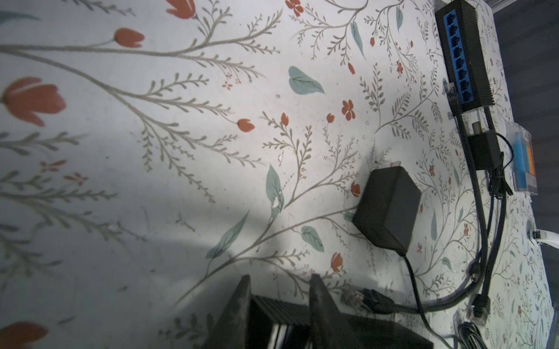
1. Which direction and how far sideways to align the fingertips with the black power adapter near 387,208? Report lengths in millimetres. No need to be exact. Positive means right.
+74
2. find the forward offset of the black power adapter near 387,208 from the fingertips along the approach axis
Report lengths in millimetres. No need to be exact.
47
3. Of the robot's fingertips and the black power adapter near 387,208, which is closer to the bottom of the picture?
the robot's fingertips
